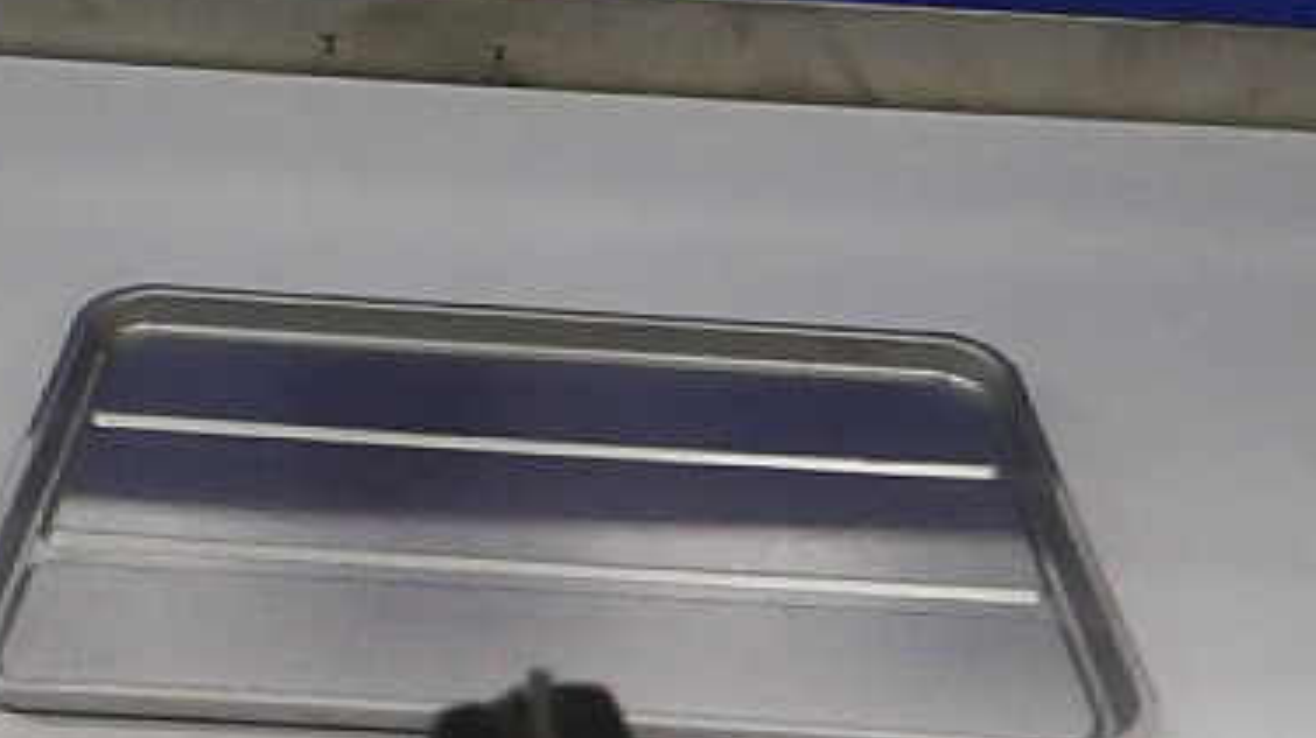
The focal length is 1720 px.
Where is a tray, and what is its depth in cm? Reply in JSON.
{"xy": [285, 508], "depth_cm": 38.5}
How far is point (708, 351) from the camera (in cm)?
44.7
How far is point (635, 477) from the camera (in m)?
0.404
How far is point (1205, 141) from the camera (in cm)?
58.0
